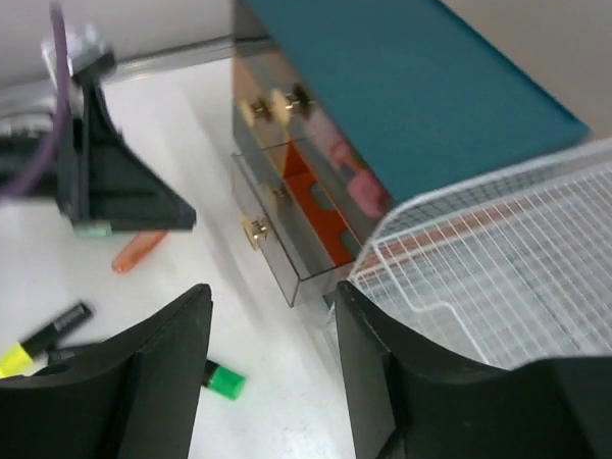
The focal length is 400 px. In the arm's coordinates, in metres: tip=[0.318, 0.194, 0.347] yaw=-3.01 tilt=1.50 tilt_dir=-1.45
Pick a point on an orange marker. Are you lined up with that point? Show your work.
Orange marker: pixel (146, 241)
Going straight down, the gripper lands at: (246, 441)
Offset right in the image ≈ -0.136 m
Offset up in the image ≈ 0.223 m
Image right, in the arm's axes = (cos(yaw), sin(yaw)) = (cos(-3.01), sin(-3.01)) = (-0.991, -0.131)
Image up, in the arm's axes = (-sin(yaw), cos(yaw)) = (0.131, -0.991)
Move = offset right · image right + offset up · image up = -0.136 · (-0.991, -0.131) + 0.223 · (0.131, -0.991) = (0.164, -0.203) m
Target = tip + move = (0.318, 0.194) + (0.164, -0.203) = (0.482, -0.009) m
Distance to move = √(0.164² + (-0.203)²) = 0.261 m
Lined up (within 0.02 m)? 0.261 ≥ 0.02, so no
